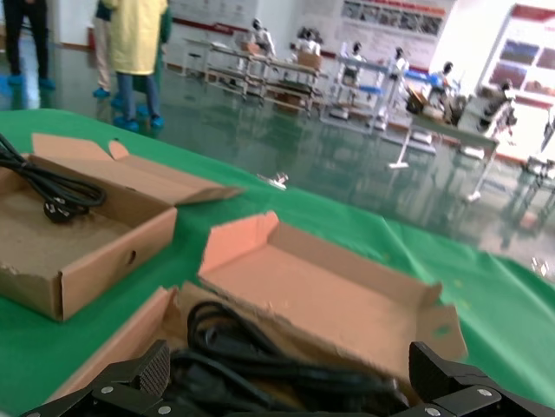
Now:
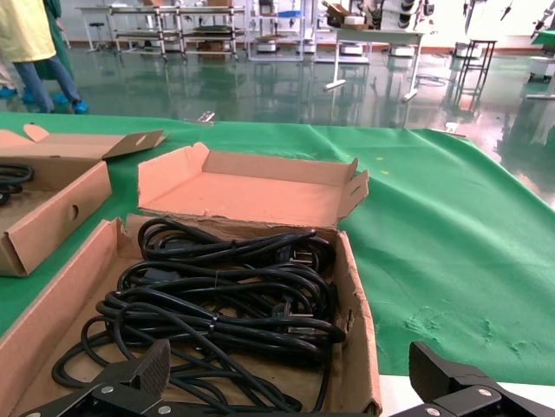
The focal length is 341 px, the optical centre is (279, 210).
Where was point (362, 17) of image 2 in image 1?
[441, 111]
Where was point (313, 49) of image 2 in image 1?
[383, 126]
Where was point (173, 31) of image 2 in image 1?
[258, 77]
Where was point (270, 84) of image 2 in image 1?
[332, 147]
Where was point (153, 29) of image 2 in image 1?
[241, 71]
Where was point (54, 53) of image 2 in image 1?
[152, 71]
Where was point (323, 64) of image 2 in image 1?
[389, 143]
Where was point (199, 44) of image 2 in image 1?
[278, 95]
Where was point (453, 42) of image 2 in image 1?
[526, 155]
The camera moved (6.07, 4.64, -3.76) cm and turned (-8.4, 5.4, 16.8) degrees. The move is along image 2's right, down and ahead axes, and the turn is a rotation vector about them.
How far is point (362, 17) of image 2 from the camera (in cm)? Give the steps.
Match in image 1: (441, 111)
Lens distortion: small
With the camera's turn undone = (441, 111) rotated by (8.4, -5.4, -16.8) degrees = (369, 19)
Shift in x = 369 − 362 = 7 px, too small to triangulate
Depth by eye ≈ 297.6 cm
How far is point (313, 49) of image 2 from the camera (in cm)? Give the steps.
Match in image 1: (383, 126)
Lens distortion: small
With the camera's turn undone = (383, 126) rotated by (8.4, -5.4, -16.8) degrees = (317, 50)
Shift in x = 317 − 313 = 4 px, too small to triangulate
Depth by eye ≈ 477.0 cm
